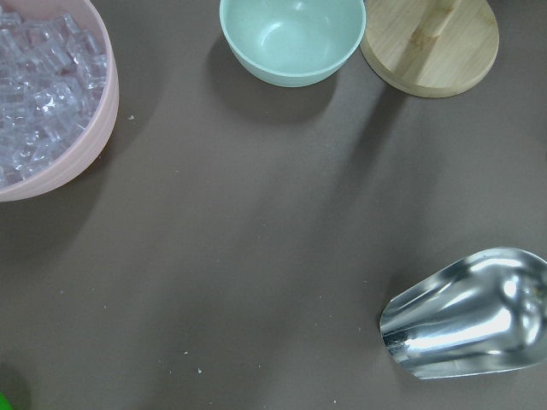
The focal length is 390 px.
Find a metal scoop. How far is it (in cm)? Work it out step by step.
Position in the image: (470, 317)
Endpoints: (459, 261), (471, 375)
Apparent size = sqrt((471 - 459)^2 + (375 - 261)^2) = 115 px
True size ≈ 9.4 cm
Distance = focal length * true size / apparent size = 390 * 9.4 / 115 = 31.9 cm
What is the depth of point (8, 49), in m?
0.35
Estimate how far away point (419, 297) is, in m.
0.34
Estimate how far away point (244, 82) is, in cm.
40.6
